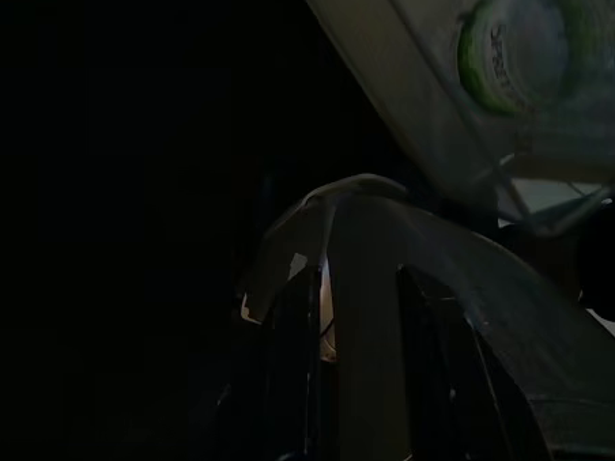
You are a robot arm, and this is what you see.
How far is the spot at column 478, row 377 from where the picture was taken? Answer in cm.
7.9

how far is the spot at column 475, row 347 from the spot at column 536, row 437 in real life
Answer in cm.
1.6

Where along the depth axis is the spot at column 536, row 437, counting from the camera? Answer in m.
0.072

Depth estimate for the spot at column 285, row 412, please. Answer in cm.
7.5

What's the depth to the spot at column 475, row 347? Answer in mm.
84

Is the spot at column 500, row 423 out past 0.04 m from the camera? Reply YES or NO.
YES

